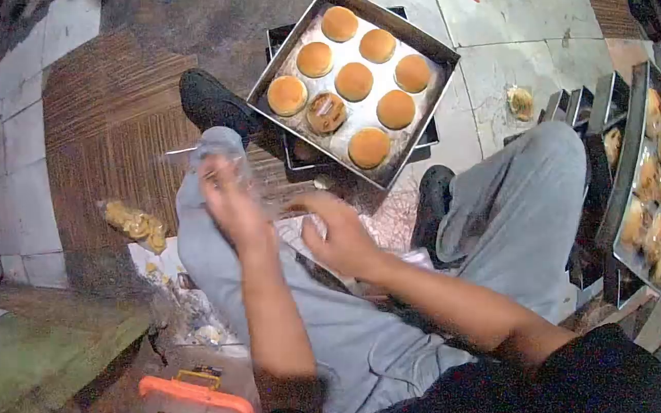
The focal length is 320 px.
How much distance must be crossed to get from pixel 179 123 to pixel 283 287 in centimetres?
70.1

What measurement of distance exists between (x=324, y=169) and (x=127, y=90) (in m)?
0.717

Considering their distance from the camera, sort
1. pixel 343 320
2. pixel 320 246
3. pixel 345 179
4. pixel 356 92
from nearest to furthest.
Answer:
pixel 320 246 → pixel 343 320 → pixel 356 92 → pixel 345 179

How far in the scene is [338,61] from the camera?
773 mm

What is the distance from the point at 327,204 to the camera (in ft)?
1.405

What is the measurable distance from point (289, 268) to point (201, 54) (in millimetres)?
740

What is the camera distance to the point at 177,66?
838mm

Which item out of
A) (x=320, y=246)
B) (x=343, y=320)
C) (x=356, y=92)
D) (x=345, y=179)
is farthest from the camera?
(x=345, y=179)

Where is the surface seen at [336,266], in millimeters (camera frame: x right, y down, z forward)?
(9, 78, 405)

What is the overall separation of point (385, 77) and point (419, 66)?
0.104 meters

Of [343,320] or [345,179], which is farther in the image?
[345,179]

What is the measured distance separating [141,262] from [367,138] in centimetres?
82.5

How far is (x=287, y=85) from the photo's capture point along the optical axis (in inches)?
29.79

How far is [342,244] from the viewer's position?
0.407 m

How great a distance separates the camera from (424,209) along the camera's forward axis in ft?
2.774

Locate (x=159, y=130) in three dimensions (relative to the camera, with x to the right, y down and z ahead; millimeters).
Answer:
(-534, -228, 860)

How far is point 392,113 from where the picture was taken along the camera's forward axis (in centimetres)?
78.1

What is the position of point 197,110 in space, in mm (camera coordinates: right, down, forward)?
(-395, -278, 843)

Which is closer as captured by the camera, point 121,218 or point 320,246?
point 320,246

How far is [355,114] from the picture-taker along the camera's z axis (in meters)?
0.789

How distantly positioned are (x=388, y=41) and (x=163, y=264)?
3.198 feet

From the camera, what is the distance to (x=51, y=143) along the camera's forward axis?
0.856 metres

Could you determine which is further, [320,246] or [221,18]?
[221,18]
